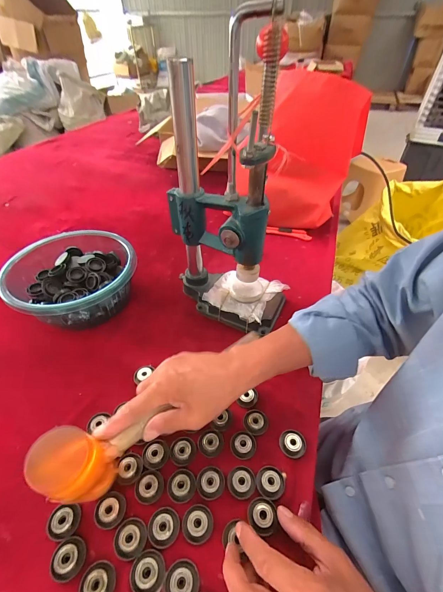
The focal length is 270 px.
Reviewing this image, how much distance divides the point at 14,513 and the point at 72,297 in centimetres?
30.1

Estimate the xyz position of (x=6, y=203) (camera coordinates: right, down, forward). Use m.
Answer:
(-0.650, -0.279, 0.829)

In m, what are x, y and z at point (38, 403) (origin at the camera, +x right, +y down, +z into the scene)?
(-0.268, 0.158, 0.389)

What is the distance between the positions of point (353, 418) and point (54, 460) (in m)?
0.457

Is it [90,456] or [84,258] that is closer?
[90,456]

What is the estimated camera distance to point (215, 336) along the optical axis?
490mm

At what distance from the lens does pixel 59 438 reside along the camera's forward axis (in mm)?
243

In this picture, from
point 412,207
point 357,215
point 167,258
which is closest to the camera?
point 167,258

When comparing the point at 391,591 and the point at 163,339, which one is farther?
the point at 163,339

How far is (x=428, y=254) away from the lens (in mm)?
294

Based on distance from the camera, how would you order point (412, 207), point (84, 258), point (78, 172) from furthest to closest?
point (412, 207)
point (78, 172)
point (84, 258)

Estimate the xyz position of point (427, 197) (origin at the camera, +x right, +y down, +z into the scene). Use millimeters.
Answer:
(864, -412, 1122)

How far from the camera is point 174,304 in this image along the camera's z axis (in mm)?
521

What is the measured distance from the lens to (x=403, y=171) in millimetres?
1816

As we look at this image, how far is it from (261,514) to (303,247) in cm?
55.9

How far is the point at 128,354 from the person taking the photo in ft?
1.468

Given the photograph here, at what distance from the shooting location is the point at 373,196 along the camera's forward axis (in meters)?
2.130

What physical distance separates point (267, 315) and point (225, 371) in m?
0.201

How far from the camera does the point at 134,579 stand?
0.247 m

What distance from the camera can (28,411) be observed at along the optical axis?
37.9 centimetres

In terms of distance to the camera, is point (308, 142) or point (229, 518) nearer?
point (229, 518)

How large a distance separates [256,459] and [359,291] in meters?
0.250

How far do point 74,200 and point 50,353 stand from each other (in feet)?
1.951
